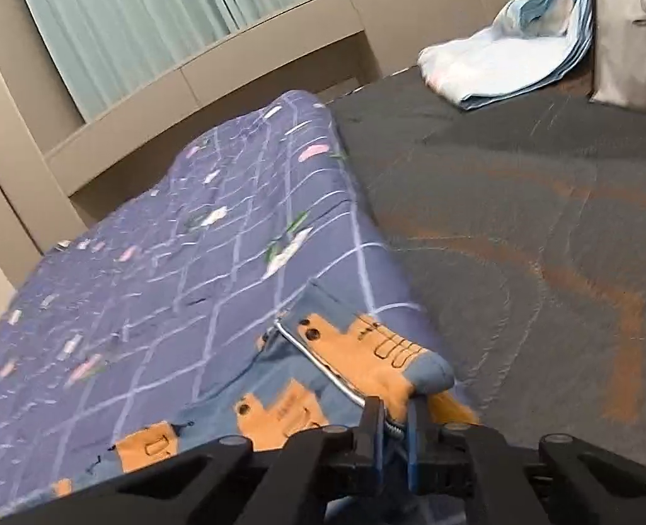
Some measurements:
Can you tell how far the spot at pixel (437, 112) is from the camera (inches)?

27.6 in

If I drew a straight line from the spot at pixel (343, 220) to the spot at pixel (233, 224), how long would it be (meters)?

0.227 m

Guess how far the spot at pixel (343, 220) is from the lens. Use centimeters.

35.0 cm

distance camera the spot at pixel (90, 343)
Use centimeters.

45.9 cm

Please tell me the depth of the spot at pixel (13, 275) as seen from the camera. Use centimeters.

184.3 cm

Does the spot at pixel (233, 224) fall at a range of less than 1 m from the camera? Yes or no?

yes

